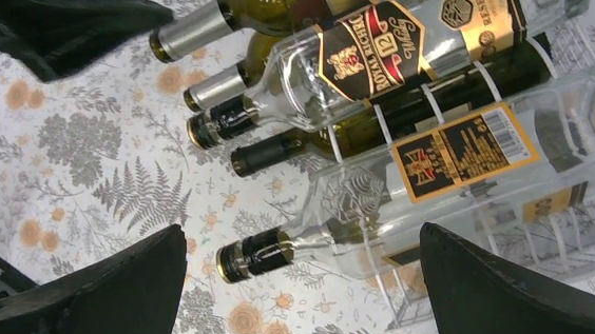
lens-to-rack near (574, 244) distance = 0.390 metres
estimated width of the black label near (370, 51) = 0.070 metres
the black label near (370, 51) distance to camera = 0.264 metres
